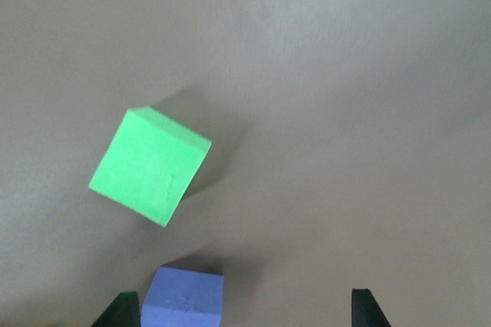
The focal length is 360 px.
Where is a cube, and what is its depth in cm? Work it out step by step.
Position in the image: (152, 159)
Edge pixels: (111, 143), (189, 184)
Size in the image = √((189 - 111)² + (184 - 143)²) = 88 px
True size ≈ 5.9 cm
Distance = focal length · true size / size in the image = 360 · 5.9 / 88 = 24.1 cm
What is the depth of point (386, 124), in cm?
31.5
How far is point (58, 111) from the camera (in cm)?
28.9
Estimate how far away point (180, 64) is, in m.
0.29
